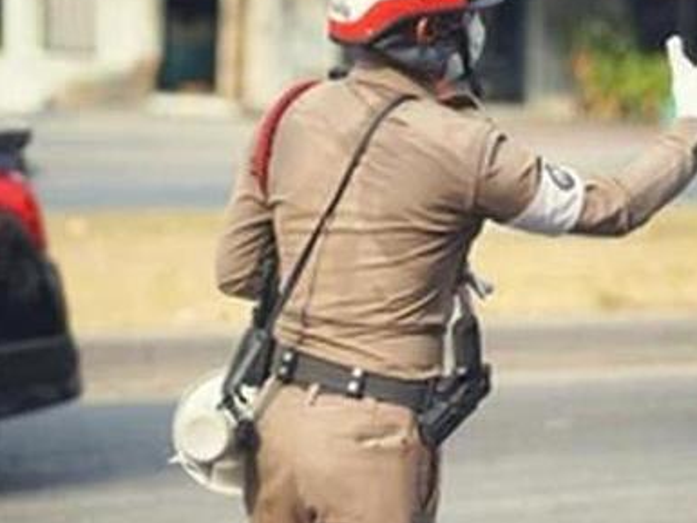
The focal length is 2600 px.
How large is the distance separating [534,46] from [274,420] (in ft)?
107

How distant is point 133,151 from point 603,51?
10.4 meters

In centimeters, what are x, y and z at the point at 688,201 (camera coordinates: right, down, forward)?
(270, -47, 2061)

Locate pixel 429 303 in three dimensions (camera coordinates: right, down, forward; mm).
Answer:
(138, 70, 4401)

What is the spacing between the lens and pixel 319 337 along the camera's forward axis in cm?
439

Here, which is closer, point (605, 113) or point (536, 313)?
point (536, 313)

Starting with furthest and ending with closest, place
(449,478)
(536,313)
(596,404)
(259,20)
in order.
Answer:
(259,20), (536,313), (596,404), (449,478)

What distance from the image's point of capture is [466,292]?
4.53 m

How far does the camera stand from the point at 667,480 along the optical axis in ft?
29.6

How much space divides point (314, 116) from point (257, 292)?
358 millimetres

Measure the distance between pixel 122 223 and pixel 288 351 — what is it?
12916mm

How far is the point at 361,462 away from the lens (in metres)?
4.31

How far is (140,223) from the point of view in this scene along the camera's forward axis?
17.2 meters

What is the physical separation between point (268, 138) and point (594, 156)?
22.8m

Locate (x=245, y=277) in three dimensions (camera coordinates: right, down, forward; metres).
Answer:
(-0.18, 0.03, 4.63)

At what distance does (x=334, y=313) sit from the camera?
4.38 metres

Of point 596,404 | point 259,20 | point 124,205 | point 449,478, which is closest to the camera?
point 449,478

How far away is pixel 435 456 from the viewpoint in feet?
14.6

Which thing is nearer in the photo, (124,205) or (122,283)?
(122,283)

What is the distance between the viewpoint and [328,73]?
15.1 feet

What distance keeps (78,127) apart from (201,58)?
5771mm

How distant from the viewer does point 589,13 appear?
37.0 metres
